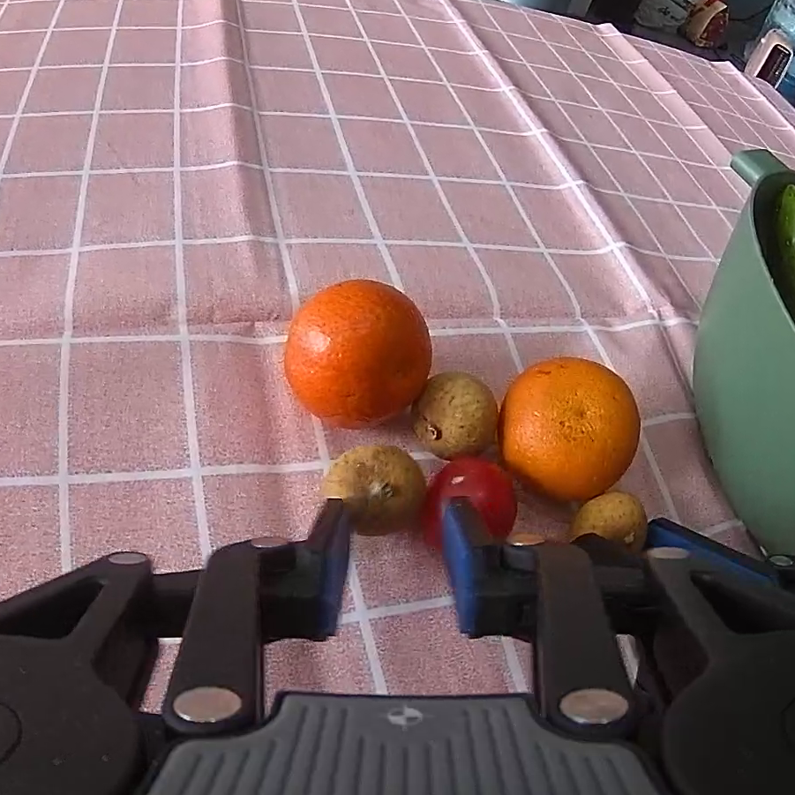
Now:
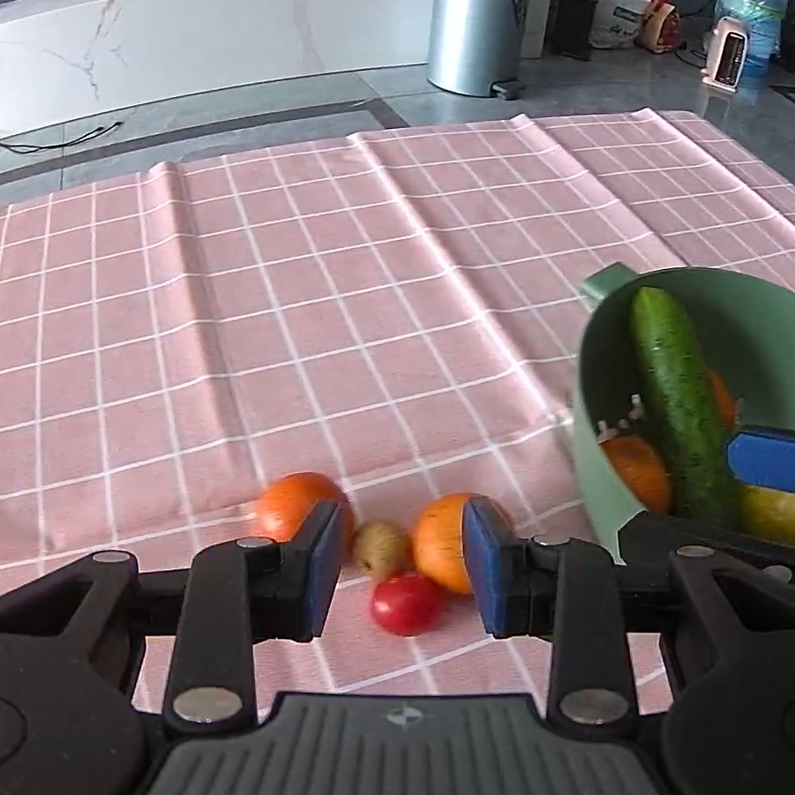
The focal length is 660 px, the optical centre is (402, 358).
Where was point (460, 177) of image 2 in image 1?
[545, 55]
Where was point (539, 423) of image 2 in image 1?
[639, 315]
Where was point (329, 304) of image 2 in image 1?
[397, 127]
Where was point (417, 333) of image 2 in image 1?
[500, 183]
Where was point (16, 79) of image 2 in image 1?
out of view
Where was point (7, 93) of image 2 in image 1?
out of view
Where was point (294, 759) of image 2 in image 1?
on the gripper
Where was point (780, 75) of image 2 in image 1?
out of view
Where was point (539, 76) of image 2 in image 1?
hidden
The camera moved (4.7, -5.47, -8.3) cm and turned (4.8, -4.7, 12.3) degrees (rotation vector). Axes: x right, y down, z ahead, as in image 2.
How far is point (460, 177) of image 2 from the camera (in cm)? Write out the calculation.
Same point in image 1: (545, 55)
Lens distortion: too large to triangulate
Depth by eye ≈ 52.7 cm
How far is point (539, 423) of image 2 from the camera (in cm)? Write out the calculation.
Same point in image 1: (639, 315)
Lens distortion: too large to triangulate
Depth by eye ≈ 34.8 cm
